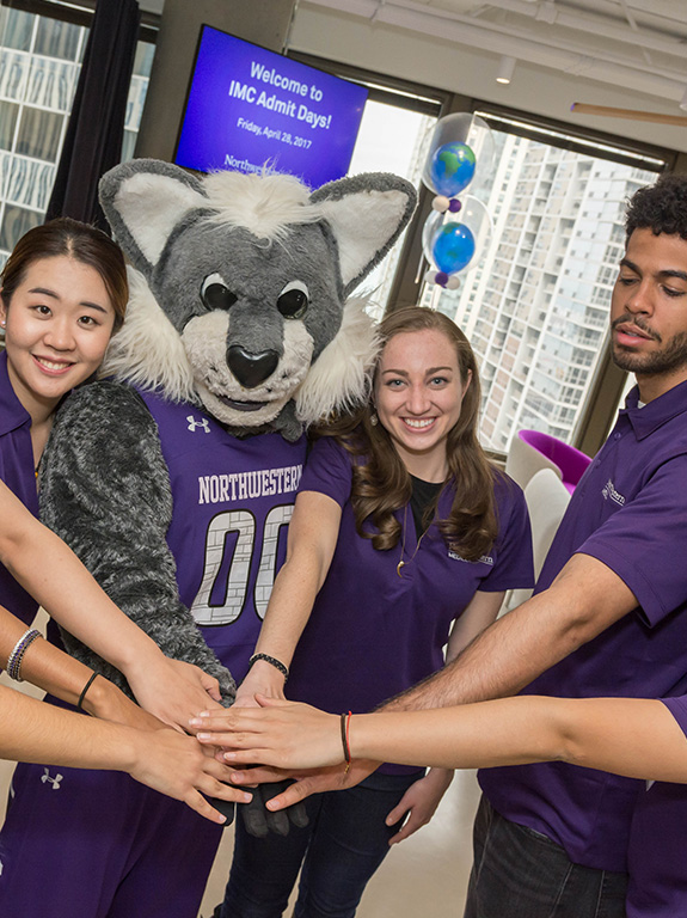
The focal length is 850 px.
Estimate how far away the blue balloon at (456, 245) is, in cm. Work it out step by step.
Edges: (453, 221), (453, 274)
Physical size ≈ 33.5 cm
Apparent size = 274 − 221 = 53 px
Distance = focal length × physical size / apparent size = 850 × 33.5 / 53 = 537.3 cm
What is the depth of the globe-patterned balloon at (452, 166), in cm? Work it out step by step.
Edges: (453, 142), (453, 197)
Physical size ≈ 33.9 cm
Apparent size = 197 − 142 = 55 px
Distance = focal length × physical size / apparent size = 850 × 33.9 / 55 = 523.9 cm
